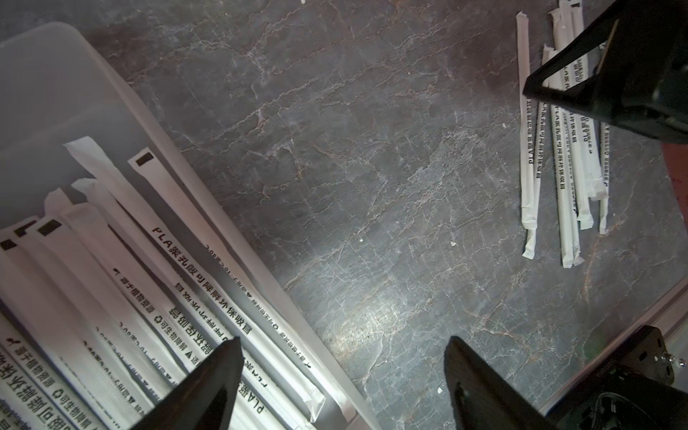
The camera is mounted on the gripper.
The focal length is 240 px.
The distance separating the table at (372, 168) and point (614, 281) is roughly 0.344 meters.
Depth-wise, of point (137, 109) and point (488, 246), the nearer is point (137, 109).
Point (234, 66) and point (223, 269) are 0.147 meters apart.
